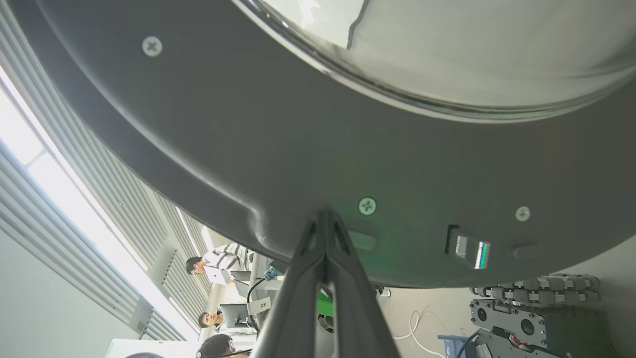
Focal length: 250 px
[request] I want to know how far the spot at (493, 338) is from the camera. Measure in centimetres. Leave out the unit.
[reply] 43.2
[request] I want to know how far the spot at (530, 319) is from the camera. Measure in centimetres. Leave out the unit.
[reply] 33.6
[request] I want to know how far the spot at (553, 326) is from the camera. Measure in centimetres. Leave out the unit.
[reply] 31.5
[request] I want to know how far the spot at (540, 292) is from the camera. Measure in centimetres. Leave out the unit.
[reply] 32.8
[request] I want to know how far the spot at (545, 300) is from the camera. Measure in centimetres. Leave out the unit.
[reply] 32.4
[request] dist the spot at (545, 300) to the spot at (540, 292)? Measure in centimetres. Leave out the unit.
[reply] 1.1
